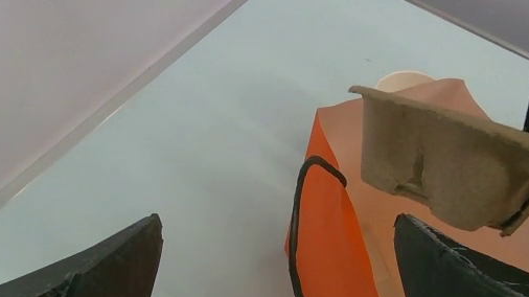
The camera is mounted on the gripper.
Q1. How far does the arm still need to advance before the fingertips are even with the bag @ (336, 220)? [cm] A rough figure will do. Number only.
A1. 6

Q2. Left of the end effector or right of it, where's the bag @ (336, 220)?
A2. right

